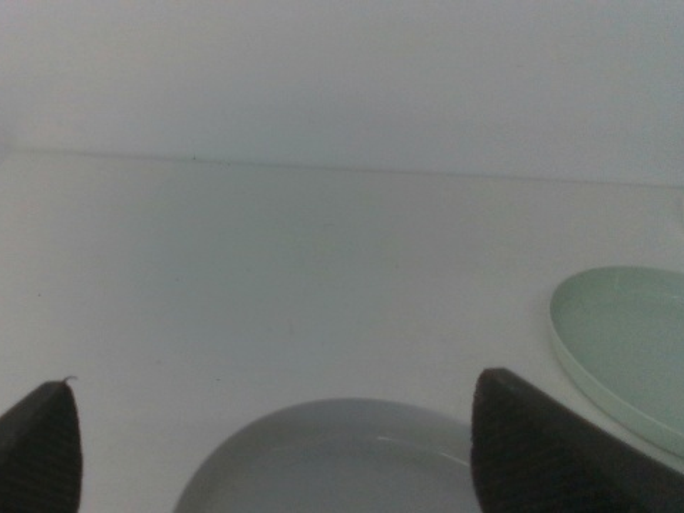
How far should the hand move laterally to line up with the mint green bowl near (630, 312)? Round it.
26 centimeters right.
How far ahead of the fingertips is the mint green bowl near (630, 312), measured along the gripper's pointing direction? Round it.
31 centimeters.
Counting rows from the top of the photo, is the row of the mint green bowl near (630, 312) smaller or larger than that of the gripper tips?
Smaller.
